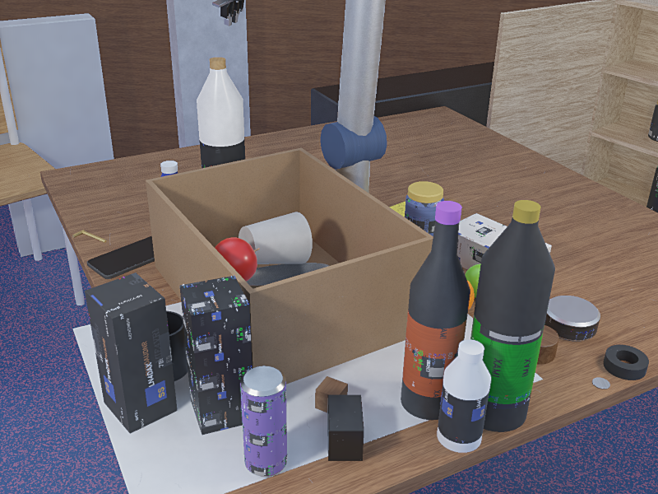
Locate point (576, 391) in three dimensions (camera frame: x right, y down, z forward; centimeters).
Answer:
(35.1, 20.5, 105.3)

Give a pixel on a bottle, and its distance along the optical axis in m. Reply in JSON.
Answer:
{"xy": [512, 314], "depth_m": 0.888}

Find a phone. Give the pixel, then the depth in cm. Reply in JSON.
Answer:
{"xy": [123, 258], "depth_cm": 133.6}

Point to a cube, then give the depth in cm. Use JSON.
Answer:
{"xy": [327, 389], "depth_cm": 99.7}

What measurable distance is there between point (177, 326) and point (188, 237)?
0.136 meters

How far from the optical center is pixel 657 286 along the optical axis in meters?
1.302

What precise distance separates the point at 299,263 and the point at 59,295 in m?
1.615

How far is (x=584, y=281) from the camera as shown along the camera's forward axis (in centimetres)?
131.0

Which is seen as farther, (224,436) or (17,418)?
(17,418)

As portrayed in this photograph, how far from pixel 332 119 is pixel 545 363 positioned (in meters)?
1.106

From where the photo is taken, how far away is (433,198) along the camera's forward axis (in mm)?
1263

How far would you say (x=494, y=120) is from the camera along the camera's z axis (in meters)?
2.076

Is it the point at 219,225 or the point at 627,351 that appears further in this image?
the point at 219,225

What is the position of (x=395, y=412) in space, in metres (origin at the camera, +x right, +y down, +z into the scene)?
(0.090, 0.225, 1.008)

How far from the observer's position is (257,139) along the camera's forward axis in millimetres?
1878

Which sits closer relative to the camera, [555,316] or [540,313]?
[540,313]

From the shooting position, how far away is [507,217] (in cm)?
152.2

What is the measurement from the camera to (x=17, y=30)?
7.988 ft

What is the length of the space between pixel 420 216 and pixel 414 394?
38.4 centimetres

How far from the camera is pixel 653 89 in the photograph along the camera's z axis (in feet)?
7.503
